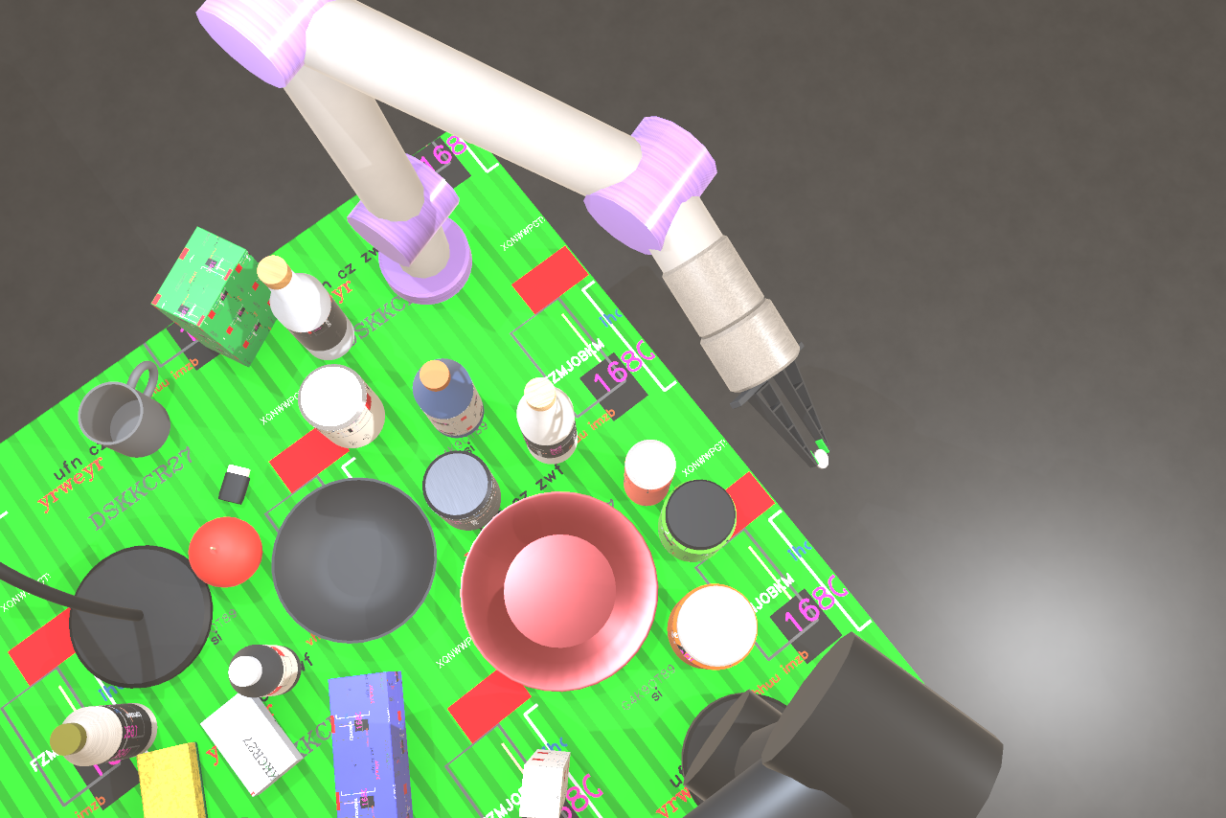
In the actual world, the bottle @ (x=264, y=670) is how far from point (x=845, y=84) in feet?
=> 4.9 feet
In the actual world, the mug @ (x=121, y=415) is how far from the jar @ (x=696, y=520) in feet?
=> 2.2 feet
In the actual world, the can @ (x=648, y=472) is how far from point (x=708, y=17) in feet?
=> 4.1 feet
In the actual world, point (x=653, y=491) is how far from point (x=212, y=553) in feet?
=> 1.6 feet
